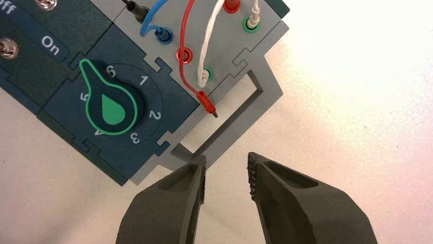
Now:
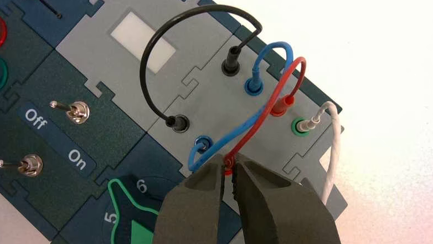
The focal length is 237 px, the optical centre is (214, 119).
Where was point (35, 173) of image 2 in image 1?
[12, 56]
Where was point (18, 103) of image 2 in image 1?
out of view
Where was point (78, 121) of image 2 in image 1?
[46, 7]
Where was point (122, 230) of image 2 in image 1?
[94, 102]
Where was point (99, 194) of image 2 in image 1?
[74, 77]
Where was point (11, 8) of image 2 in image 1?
out of view
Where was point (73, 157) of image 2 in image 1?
[46, 43]
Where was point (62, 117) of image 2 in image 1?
[29, 1]
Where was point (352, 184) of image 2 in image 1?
[301, 92]
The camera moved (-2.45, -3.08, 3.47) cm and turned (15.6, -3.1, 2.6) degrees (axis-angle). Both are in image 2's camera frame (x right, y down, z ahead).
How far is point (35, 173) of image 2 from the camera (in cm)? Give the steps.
Same point in image 1: (12, 56)
Lens distortion: small
Without the rotation = (12, 56) rotated by (-15.6, 3.1, -2.6) degrees = (37, 131)
Shift in y = 131 - 173 = -42 px
Pixels from centre = 131 - 119 = 12 px
Depth = (focal length * move down - pixels from centre * move ahead) / shift = (237 * (-3.08) - 12 * 3.47) / (-42) = (-729.96 - 41.64) / (-42) = -771.6 / (-42) = 18.4 cm
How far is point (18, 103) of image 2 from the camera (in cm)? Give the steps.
Same point in image 1: out of view, so can't triangulate
Depth by eye: about 18.1 cm
